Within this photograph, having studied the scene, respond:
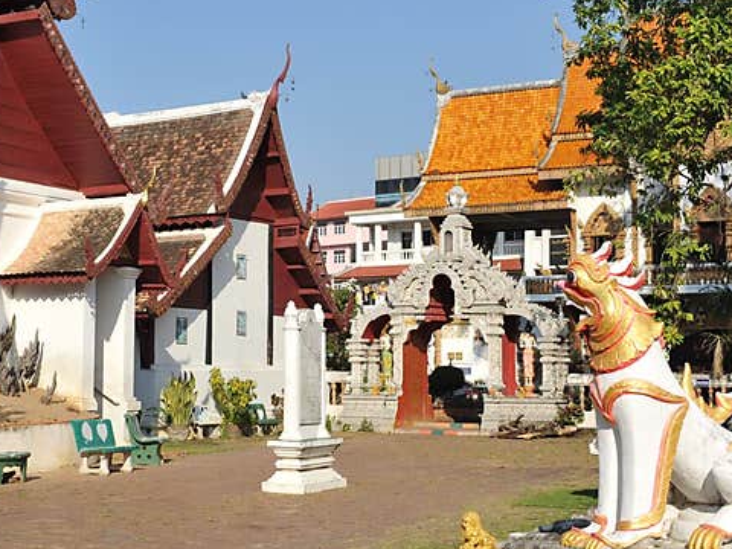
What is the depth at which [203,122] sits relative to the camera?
2787 cm

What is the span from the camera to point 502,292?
2826 centimetres

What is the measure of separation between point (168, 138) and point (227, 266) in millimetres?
3811

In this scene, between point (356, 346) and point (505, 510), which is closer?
point (505, 510)

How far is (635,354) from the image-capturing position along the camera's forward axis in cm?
631

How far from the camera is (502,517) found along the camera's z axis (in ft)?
39.4

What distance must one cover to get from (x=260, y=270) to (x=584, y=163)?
12.7 metres

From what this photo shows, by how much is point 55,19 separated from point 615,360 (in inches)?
637

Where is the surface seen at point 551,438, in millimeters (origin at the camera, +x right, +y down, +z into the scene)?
(4026, 3584, 25779)

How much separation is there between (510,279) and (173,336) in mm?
8647

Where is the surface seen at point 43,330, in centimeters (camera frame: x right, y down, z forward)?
(-548, 94, 1956)

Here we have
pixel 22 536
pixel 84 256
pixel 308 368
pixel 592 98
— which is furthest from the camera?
pixel 592 98

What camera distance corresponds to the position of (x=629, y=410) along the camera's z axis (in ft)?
20.6

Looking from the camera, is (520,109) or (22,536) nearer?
(22,536)

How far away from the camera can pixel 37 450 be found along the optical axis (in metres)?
16.9

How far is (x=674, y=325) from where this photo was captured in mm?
17716

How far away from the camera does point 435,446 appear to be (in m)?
23.9

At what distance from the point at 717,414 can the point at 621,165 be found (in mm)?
13396

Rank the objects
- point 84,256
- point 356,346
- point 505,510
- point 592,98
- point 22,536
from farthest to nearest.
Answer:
point 592,98
point 356,346
point 84,256
point 505,510
point 22,536

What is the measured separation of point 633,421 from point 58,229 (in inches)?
618

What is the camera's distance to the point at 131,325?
67.2 ft

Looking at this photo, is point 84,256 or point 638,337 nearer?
point 638,337

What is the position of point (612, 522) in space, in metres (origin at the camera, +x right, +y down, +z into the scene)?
(1.32, 1.34, 6.37)
